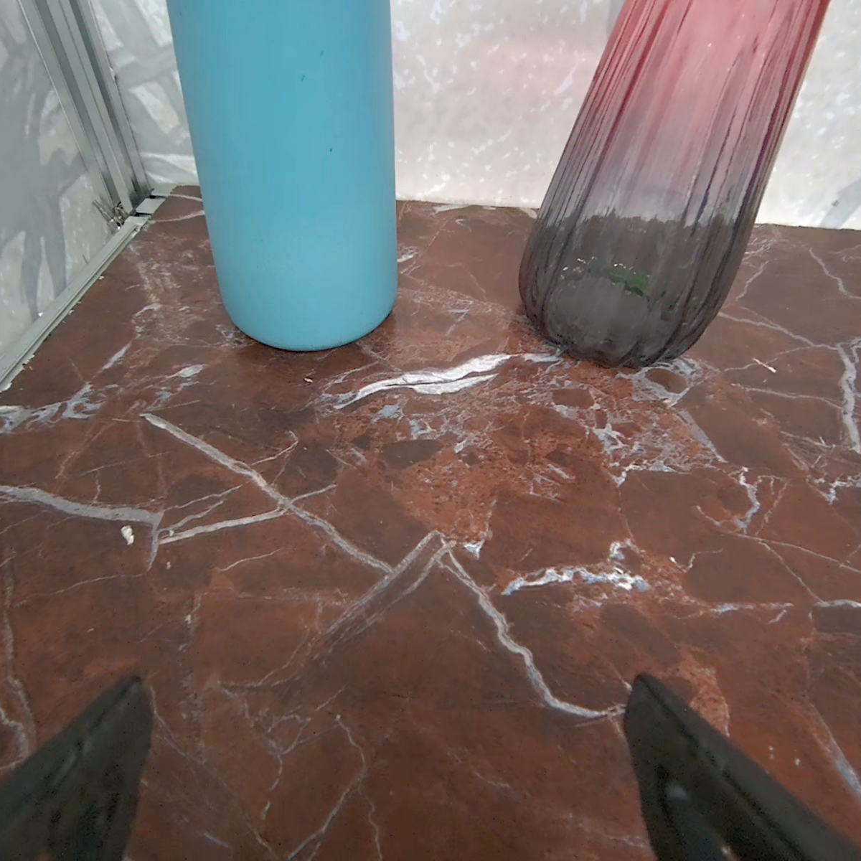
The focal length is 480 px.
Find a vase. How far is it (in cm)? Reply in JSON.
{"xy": [654, 192], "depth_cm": 21.1}
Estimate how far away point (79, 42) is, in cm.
34.5
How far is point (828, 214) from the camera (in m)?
0.393
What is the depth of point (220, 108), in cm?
18.1
